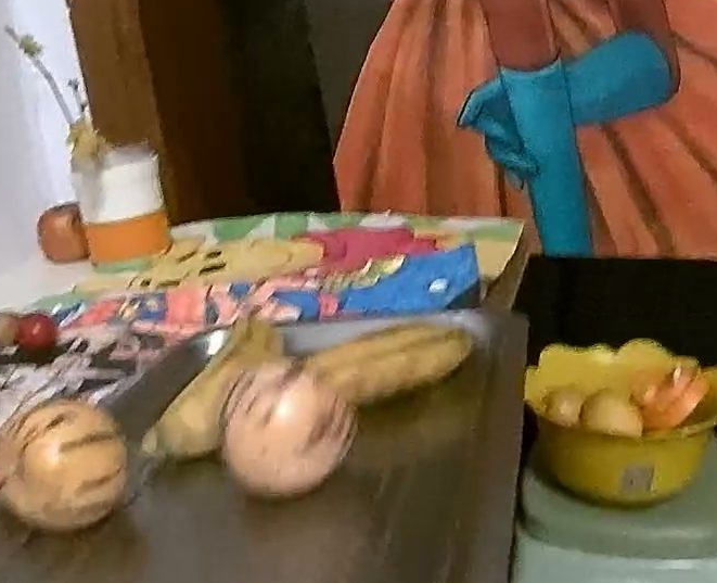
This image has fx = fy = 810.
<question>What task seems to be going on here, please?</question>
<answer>Possibly sorting or moving produce</answer>
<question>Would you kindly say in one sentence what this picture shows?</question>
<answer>The picture shows assorted fruit-like items on a table and in a yellow bowl, with a colourful printed surface and a painted figure behind them.</answer>
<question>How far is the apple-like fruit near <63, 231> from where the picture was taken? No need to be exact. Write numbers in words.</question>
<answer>Seventy-six centimetres.</answer>
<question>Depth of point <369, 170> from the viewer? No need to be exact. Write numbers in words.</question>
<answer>Ninety-seven centimetres.</answer>
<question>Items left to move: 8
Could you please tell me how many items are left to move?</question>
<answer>There are 8 items left to move.</answer>
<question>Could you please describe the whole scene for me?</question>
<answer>Two round, dark-striped items and some elongated yellowish produce rest on or beside a dark tray, with a colourful printed surface behind them. A yellow bowl holding several round items sits to the right on a pale green surface. In the background are a white and orange container with a plant sprig and a picture of a figure in an orange skirt and blue gloves.</answer>
